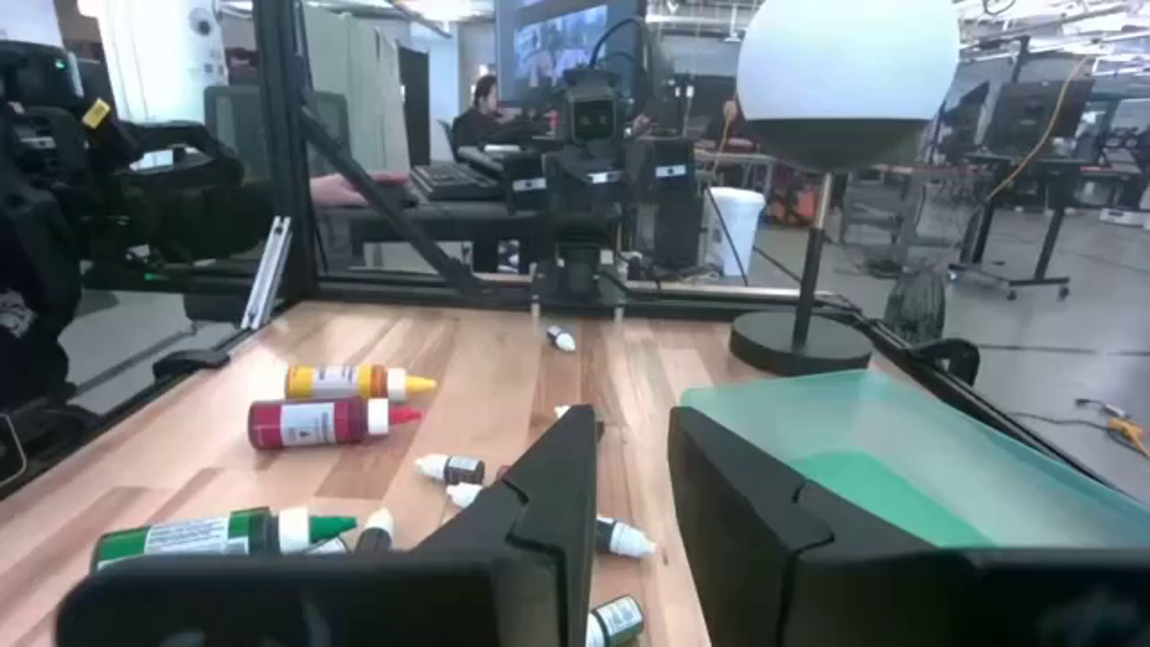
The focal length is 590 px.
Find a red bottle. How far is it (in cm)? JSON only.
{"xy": [333, 421], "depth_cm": 42.8}
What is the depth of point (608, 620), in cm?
28.1
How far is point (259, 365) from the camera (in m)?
0.569
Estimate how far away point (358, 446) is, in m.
0.443
